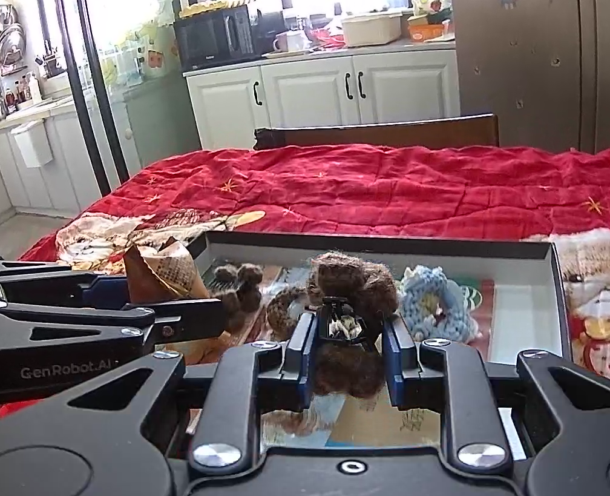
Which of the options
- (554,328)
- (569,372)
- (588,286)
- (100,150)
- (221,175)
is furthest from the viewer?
(100,150)

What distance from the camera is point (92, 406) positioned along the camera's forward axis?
73mm

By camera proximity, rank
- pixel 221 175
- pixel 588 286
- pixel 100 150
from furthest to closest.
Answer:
pixel 100 150 → pixel 221 175 → pixel 588 286

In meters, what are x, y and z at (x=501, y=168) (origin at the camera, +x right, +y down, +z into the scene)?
(0.242, -0.097, 0.513)

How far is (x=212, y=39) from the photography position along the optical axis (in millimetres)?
1960

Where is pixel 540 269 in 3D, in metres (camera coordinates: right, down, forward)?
(0.179, 0.019, 0.312)

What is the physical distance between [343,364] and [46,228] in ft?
10.677

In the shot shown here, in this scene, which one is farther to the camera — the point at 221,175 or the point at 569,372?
the point at 221,175

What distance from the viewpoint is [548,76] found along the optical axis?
1.130 metres

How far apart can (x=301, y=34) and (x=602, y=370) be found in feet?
6.365

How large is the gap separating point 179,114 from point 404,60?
4.027 feet

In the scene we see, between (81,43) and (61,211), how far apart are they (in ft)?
5.184

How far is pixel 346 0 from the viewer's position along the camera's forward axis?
1992 millimetres

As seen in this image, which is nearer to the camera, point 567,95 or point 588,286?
point 588,286

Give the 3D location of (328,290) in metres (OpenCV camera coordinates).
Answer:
(0.007, 0.014, 0.142)

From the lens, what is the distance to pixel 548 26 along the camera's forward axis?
1055 mm

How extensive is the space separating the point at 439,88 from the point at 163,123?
54.11 inches

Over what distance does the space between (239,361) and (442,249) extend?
0.285m

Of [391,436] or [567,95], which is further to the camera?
[567,95]

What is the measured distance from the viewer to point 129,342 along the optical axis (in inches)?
5.84

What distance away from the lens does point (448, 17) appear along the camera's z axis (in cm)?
160.4

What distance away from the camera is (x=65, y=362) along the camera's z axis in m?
0.130

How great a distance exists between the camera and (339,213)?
0.497m
